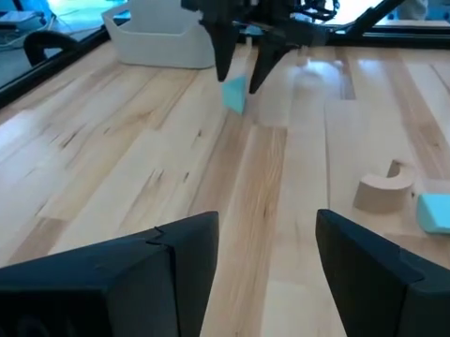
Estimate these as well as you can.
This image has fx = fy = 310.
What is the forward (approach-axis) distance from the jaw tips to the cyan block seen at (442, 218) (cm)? Looks like 11.4cm.
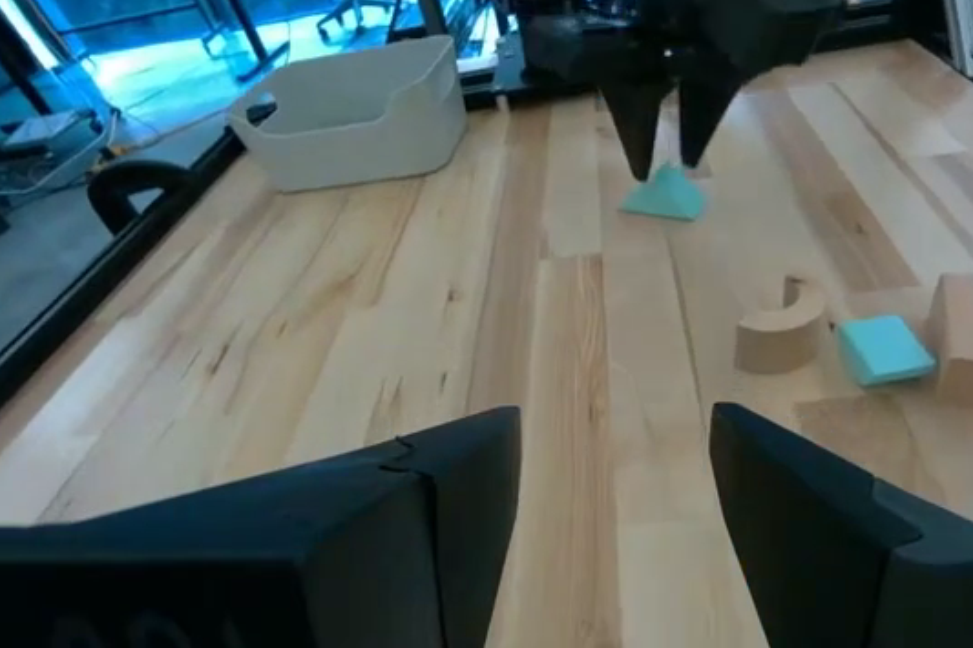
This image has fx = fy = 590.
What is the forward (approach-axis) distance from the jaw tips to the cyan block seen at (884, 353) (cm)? Looks like 16.1cm.
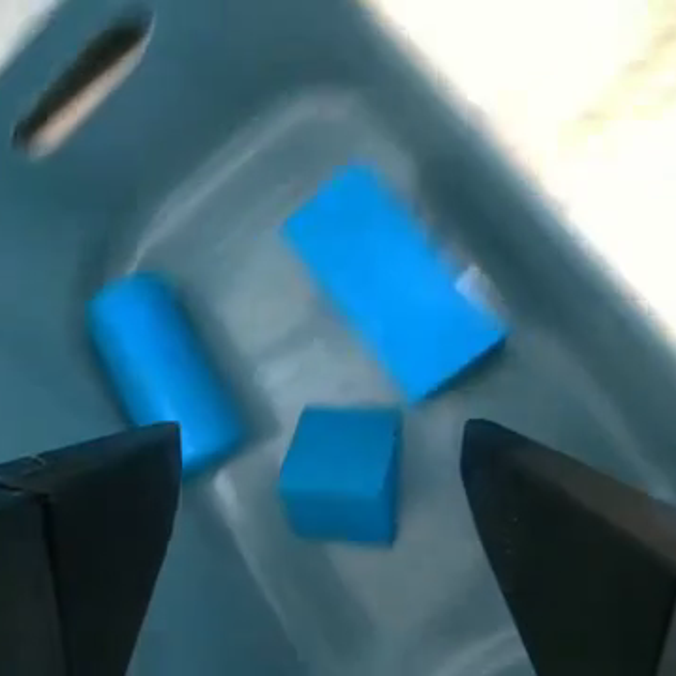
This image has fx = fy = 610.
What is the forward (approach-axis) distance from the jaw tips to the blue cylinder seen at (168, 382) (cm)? Looks like 8.4cm.
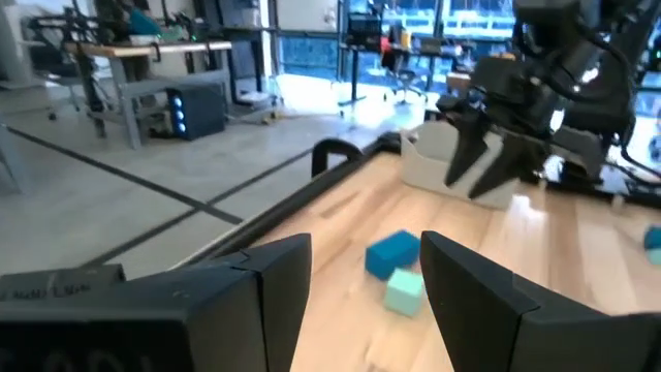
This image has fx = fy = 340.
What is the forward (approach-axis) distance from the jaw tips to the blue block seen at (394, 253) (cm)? Looks like 22.6cm.
